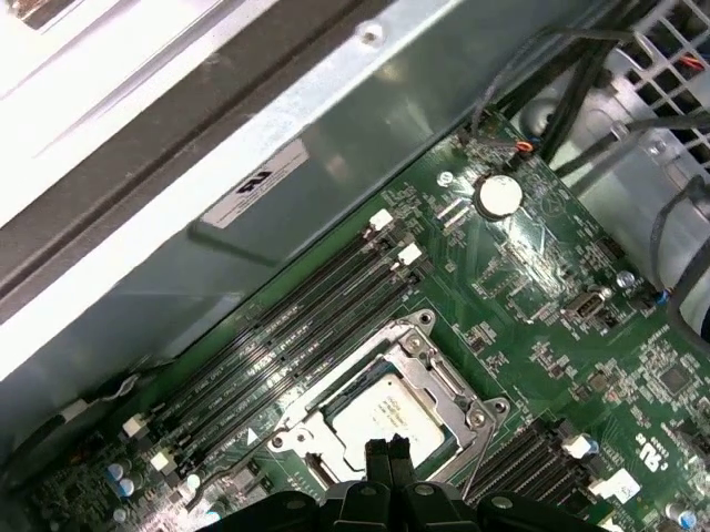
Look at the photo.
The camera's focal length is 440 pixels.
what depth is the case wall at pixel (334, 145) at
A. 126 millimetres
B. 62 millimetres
A
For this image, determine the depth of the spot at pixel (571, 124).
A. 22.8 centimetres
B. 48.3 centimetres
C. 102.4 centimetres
A
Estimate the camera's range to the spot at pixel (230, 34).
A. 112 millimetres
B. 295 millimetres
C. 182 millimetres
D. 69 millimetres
D
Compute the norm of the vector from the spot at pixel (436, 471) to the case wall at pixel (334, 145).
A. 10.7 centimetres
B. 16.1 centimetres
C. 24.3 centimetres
B
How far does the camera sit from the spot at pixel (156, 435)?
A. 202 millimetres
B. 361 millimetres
A
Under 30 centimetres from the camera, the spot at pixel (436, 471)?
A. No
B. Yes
B
